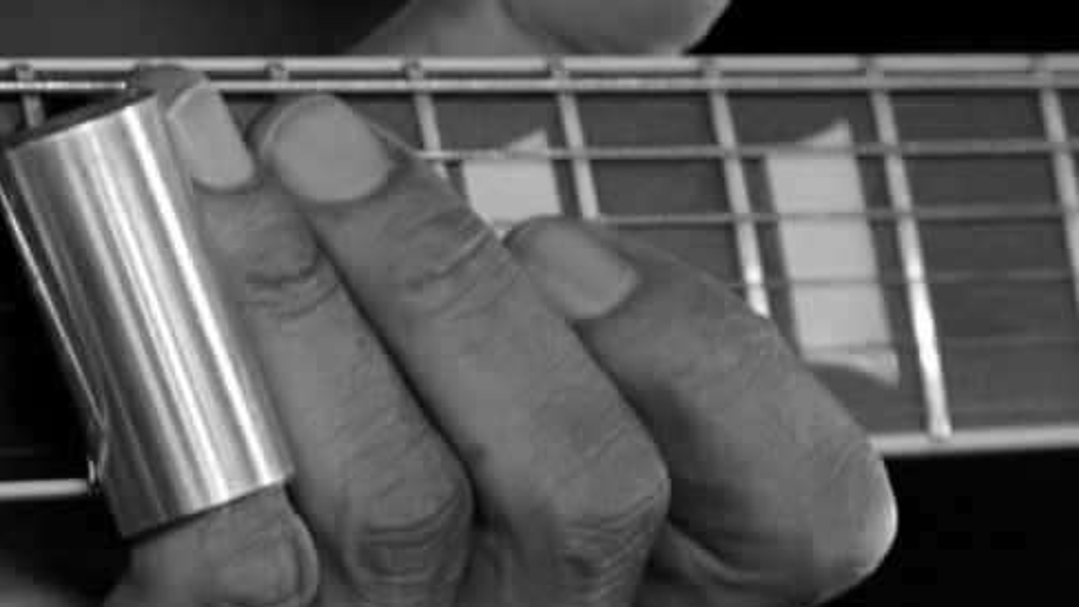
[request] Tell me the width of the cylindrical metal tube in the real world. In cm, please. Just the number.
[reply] 2.0
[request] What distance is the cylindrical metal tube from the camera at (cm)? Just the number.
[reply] 52.2
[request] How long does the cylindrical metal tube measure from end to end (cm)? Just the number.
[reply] 4.8
